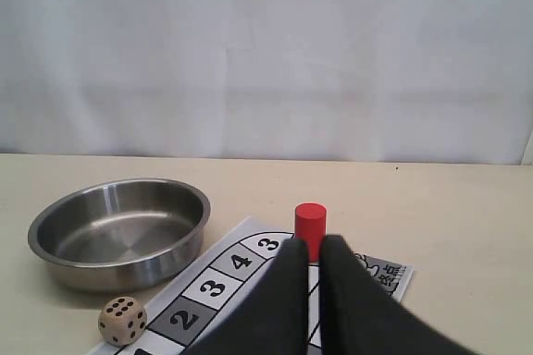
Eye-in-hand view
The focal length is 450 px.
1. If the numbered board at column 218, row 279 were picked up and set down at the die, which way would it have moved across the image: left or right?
left
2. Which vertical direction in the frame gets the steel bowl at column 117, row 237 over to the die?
down
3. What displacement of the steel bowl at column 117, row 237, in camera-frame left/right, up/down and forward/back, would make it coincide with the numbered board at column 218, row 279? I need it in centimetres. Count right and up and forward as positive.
[+12.4, -3.4, -5.8]
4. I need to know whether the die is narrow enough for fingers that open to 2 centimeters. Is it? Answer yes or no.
no
